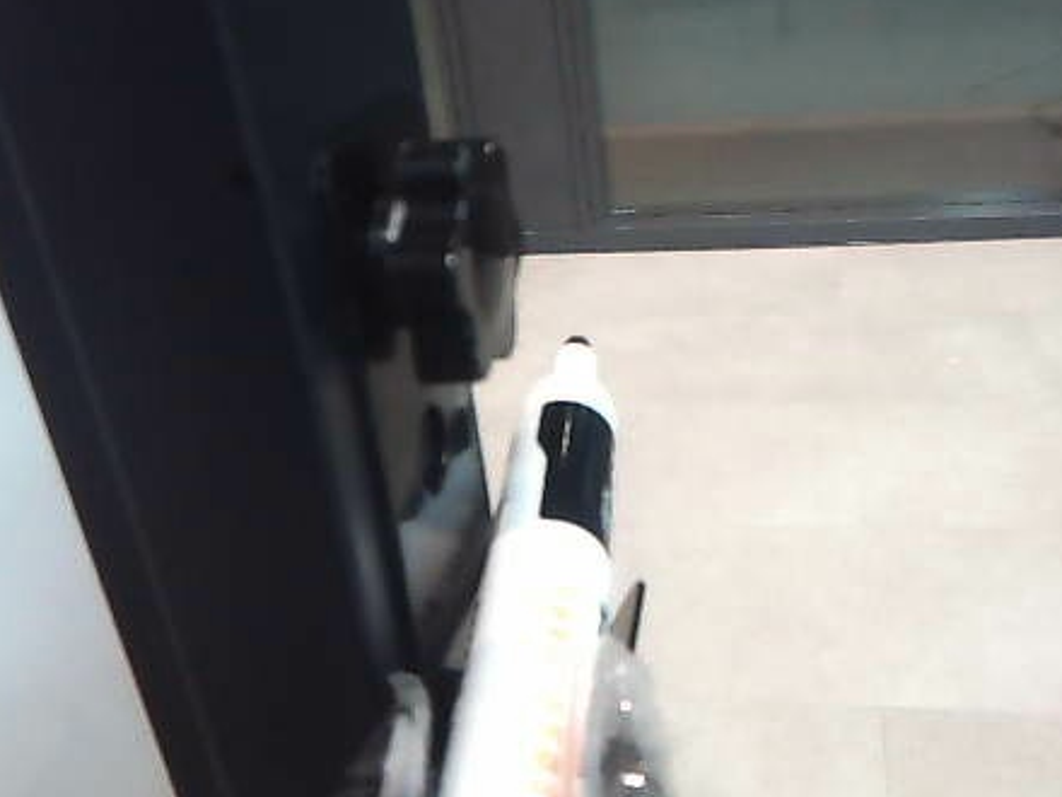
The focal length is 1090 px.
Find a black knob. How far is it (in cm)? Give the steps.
Location: (442, 237)
Edges: (444, 141), (444, 380)
Apparent span = 380 - 141 = 239 px
Actual span: about 2.1 cm
Depth = focal length * actual span / apparent span = 1090 * 2.1 / 239 = 9.6 cm
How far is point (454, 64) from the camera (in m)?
2.088
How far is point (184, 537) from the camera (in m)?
0.097
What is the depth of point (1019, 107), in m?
2.068
